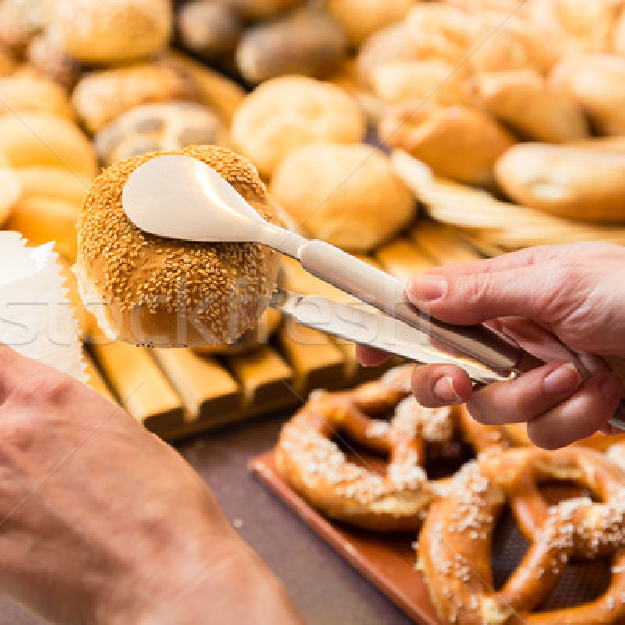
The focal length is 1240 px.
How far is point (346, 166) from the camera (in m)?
0.887
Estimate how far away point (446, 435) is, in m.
0.727
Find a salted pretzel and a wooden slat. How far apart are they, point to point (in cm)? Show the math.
Salted pretzel: pixel (374, 435), depth ~ 73.7 cm
Wooden slat: pixel (139, 385), depth ~ 77.8 cm
Gap in the image plane ~ 14.5 cm
Depth gap = 77.8 - 73.7 = 4.1 cm
Straight-line distance = sqrt(gap in the image plane**2 + depth gap**2) = sqrt(14.5**2 + 4.1**2) = 15.1 cm
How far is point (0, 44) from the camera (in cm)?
105.9
